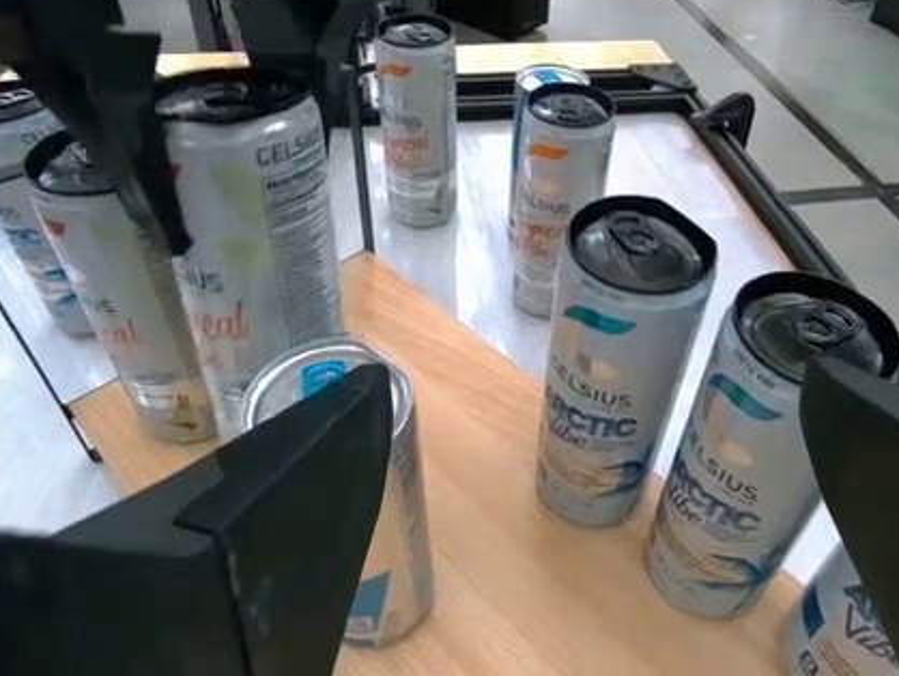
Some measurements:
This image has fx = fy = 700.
> Distance and direction, both horizontal and vertical, from the gripper's aim to the blue-and-silver can located at (740, 494)? (Unit: cm) No need to be exact.
Right: 6 centimeters, then down: 10 centimeters.
> Distance the end effector must still advance to draw level with the blue-and-silver can located at (740, 494)? (Unit: cm) No need to be exact.
Roughly 10 centimeters.
